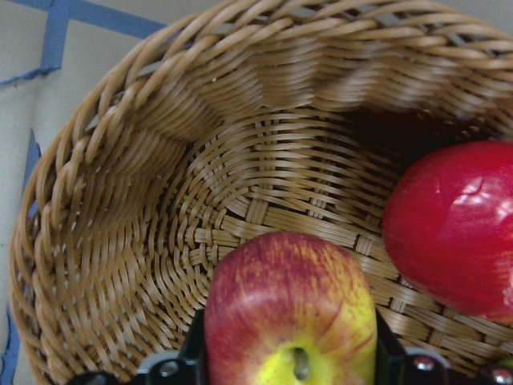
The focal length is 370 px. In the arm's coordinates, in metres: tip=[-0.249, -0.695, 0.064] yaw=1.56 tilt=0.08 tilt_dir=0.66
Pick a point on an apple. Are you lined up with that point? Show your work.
Apple: at (291, 312)
Where the gripper would land: (286, 329)
Gap right in the picture ≈ -0.002 m
Gap up in the picture ≈ 0.024 m
Picture right, in the arm's axes = (cos(yaw), sin(yaw)) = (cos(1.56), sin(1.56)) = (0.011, 1.000)
Picture up, in the arm's axes = (-sin(yaw), cos(yaw)) = (-1.000, 0.011)
Move = gap right × picture right + gap up × picture up = -0.002 × (0.011, 1.000) + 0.024 × (-1.000, 0.011) = (-0.024, -0.002) m
New position = tip + move = (-0.249, -0.695) + (-0.024, -0.002) = (-0.273, -0.697) m
Distance to move = √((-0.024)² + (-0.002)²) = 0.024 m
Lined up (within 0.02 m)? 0.024 ≥ 0.02, so no
